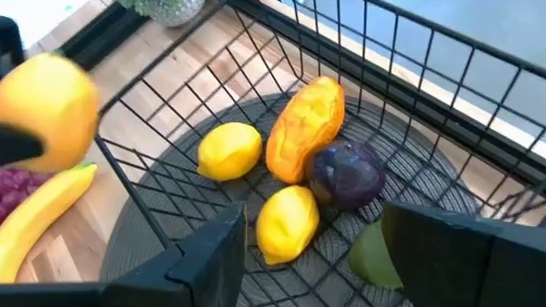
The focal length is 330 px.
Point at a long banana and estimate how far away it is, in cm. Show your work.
Position in the image: (47, 203)
Opposite edges: (15, 208), (44, 230)
Span in pixels = √((44 − 15)² + (230 − 208)²) = 36 px
Physical span ≈ 3.9 cm
Depth = focal length × physical span / span in pixels = 330 × 3.9 / 36 = 35.8 cm
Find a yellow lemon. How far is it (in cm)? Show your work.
Position in the image: (231, 143)
Opposite edges: (229, 122), (229, 179)
Span in pixels = 179 − 122 = 57 px
Physical span ≈ 5.7 cm
Depth = focal length × physical span / span in pixels = 330 × 5.7 / 57 = 33.0 cm
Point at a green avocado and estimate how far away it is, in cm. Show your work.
Position in the image: (370, 262)
Opposite edges: (361, 232), (379, 286)
Span in pixels = √((379 − 361)² + (286 − 232)²) = 57 px
Physical span ≈ 3.9 cm
Depth = focal length × physical span / span in pixels = 330 × 3.9 / 57 = 22.6 cm
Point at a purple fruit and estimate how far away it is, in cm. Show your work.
Position in the image: (345, 172)
Opposite edges: (313, 191), (379, 158)
Span in pixels = √((379 − 313)² + (191 − 158)²) = 74 px
Physical span ≈ 6.0 cm
Depth = focal length × physical span / span in pixels = 330 × 6.0 / 74 = 26.8 cm
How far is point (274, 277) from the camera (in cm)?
29.5
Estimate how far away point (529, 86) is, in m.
1.16
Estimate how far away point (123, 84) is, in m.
0.47
